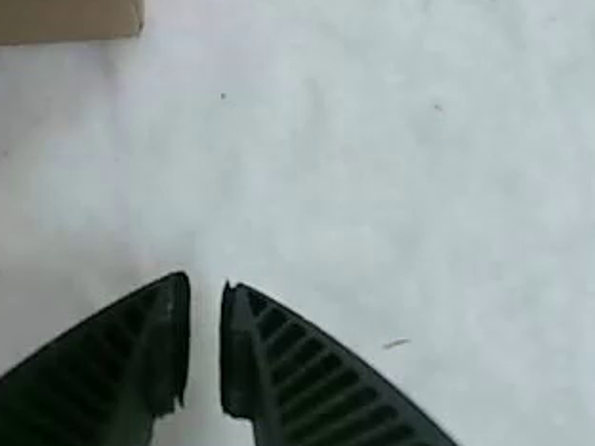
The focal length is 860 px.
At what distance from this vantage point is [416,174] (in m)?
0.198

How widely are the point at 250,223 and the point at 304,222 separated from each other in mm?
12

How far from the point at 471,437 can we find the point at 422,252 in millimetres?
41

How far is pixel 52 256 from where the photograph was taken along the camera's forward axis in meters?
0.188

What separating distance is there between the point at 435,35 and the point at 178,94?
0.204ft

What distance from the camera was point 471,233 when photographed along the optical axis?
19.8cm

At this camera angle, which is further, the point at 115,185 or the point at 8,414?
the point at 115,185

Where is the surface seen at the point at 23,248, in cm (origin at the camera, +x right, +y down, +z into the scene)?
(-6.0, 0.6, 18.7)

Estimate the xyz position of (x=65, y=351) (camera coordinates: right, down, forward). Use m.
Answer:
(-0.031, 0.017, 0.115)

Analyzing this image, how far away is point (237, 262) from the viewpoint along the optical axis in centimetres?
19.2

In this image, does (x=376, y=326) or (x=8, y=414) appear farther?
(x=376, y=326)

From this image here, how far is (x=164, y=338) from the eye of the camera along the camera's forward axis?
12.4 centimetres

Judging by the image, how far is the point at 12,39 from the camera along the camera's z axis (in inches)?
7.15

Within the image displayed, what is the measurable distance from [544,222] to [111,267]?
0.098 m

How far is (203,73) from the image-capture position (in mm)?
195

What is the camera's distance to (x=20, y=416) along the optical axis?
3.99 inches

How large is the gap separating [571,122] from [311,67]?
61 mm

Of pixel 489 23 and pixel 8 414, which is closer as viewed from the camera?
pixel 8 414

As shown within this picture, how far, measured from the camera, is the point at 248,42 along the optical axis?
0.645 ft

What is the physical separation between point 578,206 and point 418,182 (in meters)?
0.037

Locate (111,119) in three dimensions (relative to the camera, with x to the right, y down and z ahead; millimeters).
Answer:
(-42, -24, 191)
